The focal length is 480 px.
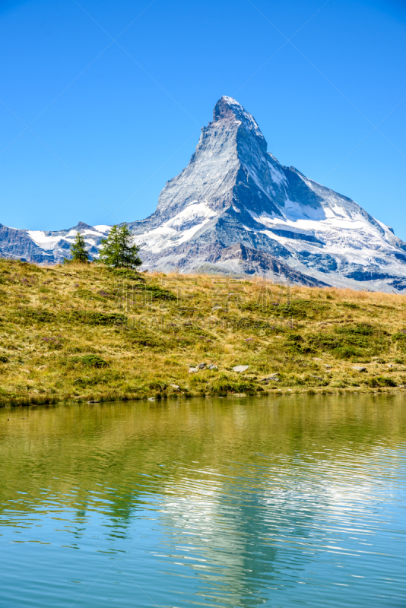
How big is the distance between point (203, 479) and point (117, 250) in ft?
192

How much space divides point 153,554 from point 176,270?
191ft

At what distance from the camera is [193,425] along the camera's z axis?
21625mm

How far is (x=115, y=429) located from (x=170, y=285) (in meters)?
40.4

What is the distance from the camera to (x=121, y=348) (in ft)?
135

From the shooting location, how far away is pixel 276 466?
47.1ft

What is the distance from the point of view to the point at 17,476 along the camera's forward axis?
44.3ft

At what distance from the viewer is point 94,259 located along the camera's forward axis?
68375 mm

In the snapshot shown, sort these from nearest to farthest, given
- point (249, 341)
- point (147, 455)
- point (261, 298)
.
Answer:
point (147, 455) → point (249, 341) → point (261, 298)

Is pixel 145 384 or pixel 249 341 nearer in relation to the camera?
pixel 145 384

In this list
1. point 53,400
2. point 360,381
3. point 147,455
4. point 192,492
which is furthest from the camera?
point 360,381

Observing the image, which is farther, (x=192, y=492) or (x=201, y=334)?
(x=201, y=334)

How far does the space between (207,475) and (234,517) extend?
3245 millimetres

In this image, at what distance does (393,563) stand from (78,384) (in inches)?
1122

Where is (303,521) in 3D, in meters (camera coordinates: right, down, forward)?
(2.10, 4.54, 10.02)

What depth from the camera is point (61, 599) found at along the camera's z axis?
7.12 m

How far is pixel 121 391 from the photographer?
33375 millimetres

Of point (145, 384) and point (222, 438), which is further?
point (145, 384)

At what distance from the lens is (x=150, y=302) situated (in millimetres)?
53750

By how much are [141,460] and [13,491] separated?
4136 millimetres

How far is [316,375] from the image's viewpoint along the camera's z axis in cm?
3988

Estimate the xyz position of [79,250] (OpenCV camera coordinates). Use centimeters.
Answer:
(-1917, -832, 7456)

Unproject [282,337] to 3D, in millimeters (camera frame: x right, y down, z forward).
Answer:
(7905, 3291, 47812)
